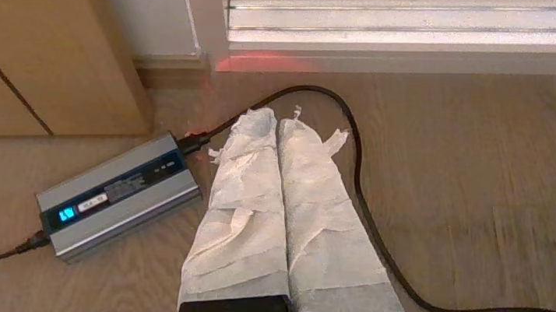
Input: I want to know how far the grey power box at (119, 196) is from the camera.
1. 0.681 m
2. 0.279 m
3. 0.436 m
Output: 1.
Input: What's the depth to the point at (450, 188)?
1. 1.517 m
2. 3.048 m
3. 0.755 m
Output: 3.
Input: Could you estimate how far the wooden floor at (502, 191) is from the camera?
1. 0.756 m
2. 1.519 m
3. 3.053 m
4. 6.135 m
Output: 1.
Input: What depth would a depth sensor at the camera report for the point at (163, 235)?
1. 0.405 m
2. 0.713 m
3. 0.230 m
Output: 2.
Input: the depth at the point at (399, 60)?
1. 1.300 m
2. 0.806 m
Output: 2.
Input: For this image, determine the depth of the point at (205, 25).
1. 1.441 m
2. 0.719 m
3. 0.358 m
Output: 2.
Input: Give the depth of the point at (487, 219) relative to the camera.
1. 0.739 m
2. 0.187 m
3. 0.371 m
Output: 1.
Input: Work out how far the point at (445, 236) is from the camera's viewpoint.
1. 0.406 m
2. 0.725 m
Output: 2.
